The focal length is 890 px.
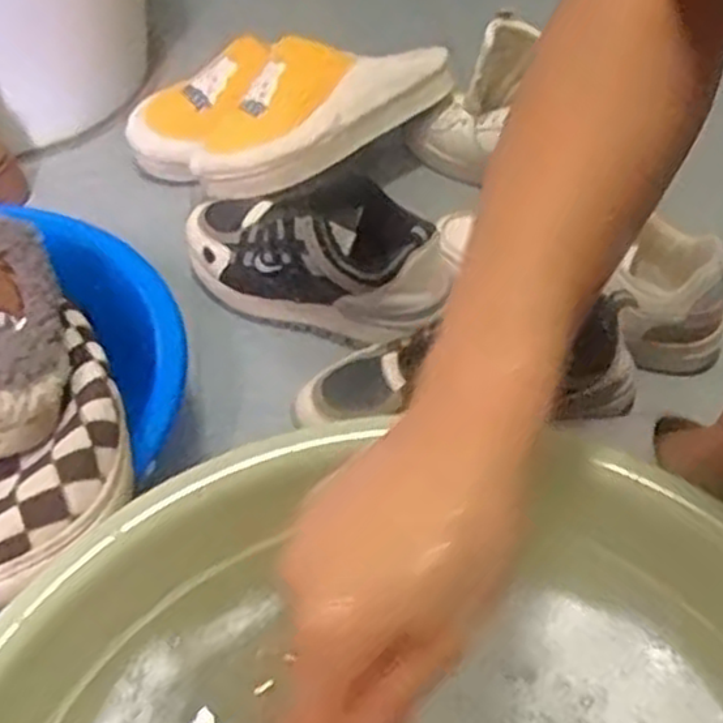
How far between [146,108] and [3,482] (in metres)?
0.48

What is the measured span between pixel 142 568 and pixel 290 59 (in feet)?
1.62

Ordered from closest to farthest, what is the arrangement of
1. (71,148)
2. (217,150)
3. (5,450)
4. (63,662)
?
(63,662) → (5,450) → (217,150) → (71,148)

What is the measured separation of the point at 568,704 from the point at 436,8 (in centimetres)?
106.1

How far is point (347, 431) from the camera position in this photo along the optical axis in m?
0.45

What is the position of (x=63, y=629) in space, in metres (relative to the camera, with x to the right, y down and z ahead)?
(-0.131, 0.118, 0.402)

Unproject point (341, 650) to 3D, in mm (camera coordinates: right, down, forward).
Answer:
(-6, 90, 278)

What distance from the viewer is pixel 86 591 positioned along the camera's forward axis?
0.41 metres

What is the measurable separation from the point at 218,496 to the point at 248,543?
0.104ft

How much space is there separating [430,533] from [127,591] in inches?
7.81

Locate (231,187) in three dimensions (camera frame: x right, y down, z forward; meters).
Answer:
(-0.106, -0.143, 0.741)

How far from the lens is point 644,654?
44.0cm

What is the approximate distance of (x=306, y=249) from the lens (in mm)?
666

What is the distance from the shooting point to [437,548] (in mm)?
281

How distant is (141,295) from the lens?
2.003 ft

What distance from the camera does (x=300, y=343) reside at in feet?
2.31

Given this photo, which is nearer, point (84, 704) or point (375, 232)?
point (84, 704)

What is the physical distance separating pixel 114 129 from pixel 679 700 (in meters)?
0.72

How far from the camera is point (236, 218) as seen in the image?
0.73 meters

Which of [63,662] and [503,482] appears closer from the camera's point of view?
[503,482]

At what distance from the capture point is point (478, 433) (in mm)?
290

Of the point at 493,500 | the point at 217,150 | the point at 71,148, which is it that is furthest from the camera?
the point at 71,148

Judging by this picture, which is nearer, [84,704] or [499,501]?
[499,501]
